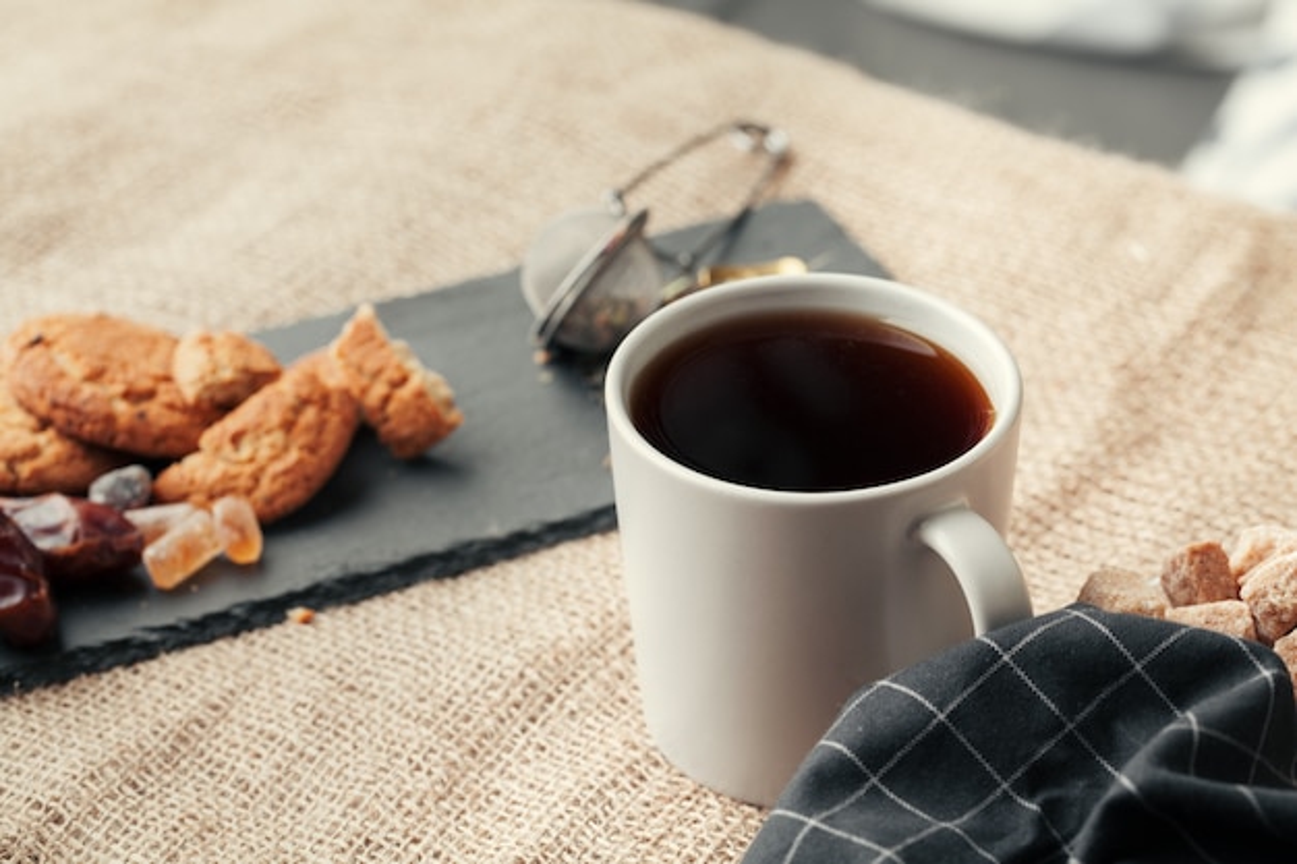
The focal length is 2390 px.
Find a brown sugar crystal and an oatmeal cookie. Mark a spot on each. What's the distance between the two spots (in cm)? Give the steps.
Brown sugar crystal: at (1126, 593), depth ≈ 50.5 cm
Oatmeal cookie: at (270, 444), depth ≈ 62.1 cm
Difference in the image plane ≈ 20.1 cm
Depth difference = 62.1 − 50.5 = 11.6 cm
Straight-line distance = √(difference in the image plane² + depth difference²) = √(20.1² + 11.6²) = 23.2 cm
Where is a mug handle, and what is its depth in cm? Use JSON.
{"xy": [978, 566], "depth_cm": 45.0}
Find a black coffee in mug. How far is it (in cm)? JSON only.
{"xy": [809, 402], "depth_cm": 48.9}
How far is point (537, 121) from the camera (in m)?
0.843
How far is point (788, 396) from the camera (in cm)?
49.3
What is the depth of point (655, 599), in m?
0.487
